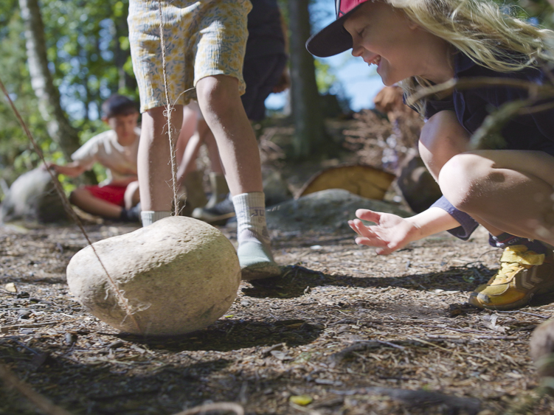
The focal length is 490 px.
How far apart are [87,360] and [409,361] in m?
1.00

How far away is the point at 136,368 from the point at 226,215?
12.2 ft

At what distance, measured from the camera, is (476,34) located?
6.00 ft

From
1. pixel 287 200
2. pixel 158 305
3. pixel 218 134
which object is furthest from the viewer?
pixel 287 200

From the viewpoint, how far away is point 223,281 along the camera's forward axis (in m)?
1.74

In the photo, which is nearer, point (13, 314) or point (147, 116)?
point (13, 314)

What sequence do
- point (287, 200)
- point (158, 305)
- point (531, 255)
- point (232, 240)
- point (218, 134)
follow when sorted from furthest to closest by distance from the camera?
point (287, 200), point (232, 240), point (218, 134), point (531, 255), point (158, 305)

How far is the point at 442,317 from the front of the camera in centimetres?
189

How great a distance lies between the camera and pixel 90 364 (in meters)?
1.55

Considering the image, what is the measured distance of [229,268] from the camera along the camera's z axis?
5.82ft

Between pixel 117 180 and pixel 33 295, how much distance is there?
160 inches

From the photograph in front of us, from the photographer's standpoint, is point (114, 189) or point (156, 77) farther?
point (114, 189)

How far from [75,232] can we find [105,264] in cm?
387

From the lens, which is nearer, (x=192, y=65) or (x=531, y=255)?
(x=531, y=255)

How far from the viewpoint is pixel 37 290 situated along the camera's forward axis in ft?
8.59

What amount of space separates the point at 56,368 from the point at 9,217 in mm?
4974

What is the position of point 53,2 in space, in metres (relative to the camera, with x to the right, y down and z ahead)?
(-7.27, -6.69, 16.44)

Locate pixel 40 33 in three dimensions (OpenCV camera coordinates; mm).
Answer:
(-4077, -3016, 8738)

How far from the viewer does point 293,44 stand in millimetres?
10597

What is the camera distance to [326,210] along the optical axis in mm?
4746

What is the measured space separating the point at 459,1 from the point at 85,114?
22830mm

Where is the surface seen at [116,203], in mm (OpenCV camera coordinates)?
(-1979, -55, 6205)

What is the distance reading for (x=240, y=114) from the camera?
247cm
